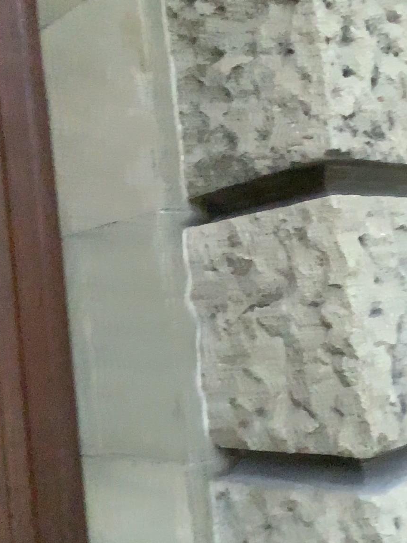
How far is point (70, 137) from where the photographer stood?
5.60 ft

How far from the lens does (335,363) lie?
4.16 feet

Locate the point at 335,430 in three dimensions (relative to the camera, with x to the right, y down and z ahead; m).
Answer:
(0.22, 0.27, 1.27)

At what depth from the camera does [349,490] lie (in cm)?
129

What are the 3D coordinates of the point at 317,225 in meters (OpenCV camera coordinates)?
(0.20, -0.08, 1.28)

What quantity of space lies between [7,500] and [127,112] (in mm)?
877

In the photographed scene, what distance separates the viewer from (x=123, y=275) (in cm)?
157

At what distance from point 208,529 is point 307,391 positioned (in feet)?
1.29

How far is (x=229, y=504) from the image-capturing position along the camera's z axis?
1.46 metres

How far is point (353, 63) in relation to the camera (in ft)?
4.51

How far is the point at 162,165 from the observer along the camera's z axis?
5.01ft

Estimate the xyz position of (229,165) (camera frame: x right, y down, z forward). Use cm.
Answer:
(5, -20, 142)

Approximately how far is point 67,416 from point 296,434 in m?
0.64

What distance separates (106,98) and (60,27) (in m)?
0.27

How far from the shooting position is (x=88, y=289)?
166 cm

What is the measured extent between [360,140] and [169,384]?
590 mm

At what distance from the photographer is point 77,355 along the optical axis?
1.71 m
